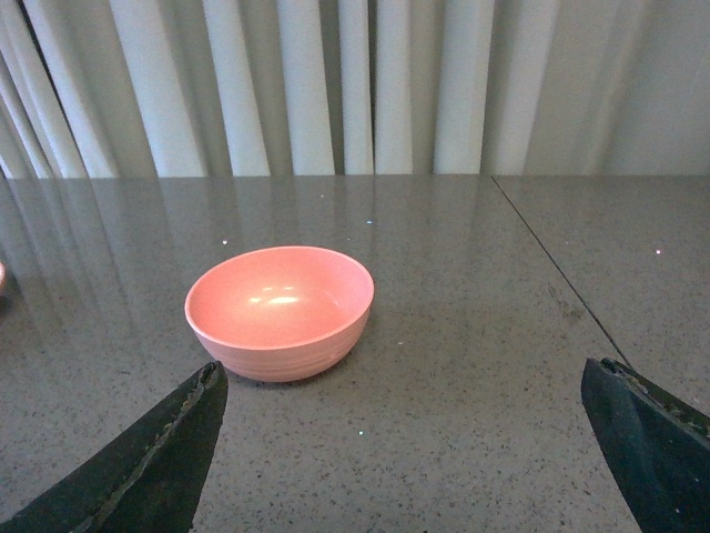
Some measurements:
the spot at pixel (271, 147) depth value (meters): 0.75
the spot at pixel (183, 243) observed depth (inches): 21
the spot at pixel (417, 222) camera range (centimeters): 58
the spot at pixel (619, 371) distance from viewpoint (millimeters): 92
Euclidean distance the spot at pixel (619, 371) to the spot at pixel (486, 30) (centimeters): 66
